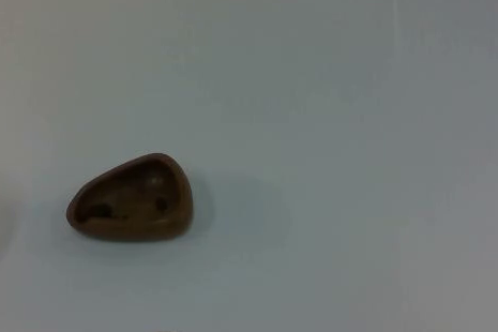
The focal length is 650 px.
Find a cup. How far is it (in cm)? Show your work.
Location: (132, 199)
Endpoints: (74, 197), (192, 197)
Size in pixels = 192 − 74 = 118 px
True size ≈ 9.0 cm
Depth = focal length × true size / size in pixels = 650 × 9.0 / 118 = 49.6 cm
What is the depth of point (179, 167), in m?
0.507
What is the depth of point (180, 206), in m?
0.480
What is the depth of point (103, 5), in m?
0.694
